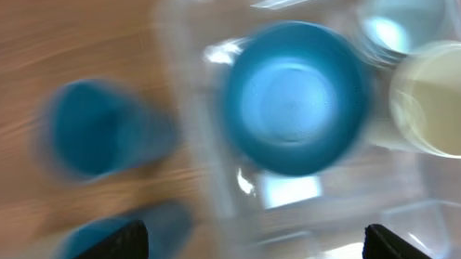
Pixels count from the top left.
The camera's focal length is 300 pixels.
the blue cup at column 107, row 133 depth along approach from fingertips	24.5 cm.
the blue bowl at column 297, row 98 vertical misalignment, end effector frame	6.3 cm down.
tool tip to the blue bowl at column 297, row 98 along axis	29.1 cm.
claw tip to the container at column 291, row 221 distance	33.2 cm.
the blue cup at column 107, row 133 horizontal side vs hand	Left.
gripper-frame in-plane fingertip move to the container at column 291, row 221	4.4 cm right, 22.2 cm down.
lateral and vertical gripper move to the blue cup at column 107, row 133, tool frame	17.9 cm left, 8.9 cm down.
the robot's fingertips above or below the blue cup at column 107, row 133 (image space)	Below.
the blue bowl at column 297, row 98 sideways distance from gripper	4.9 cm right.
